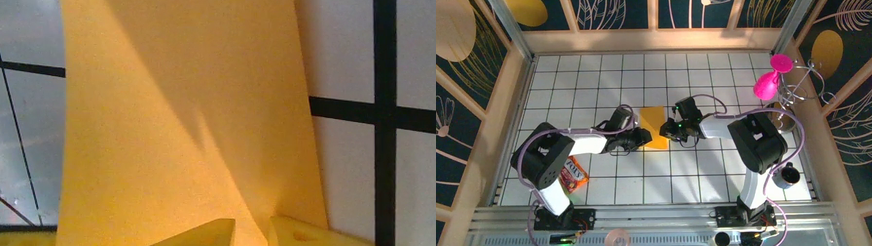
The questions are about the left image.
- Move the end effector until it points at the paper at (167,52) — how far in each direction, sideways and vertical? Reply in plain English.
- 2.2 centimetres to the left and 3.7 centimetres up in the tool frame.
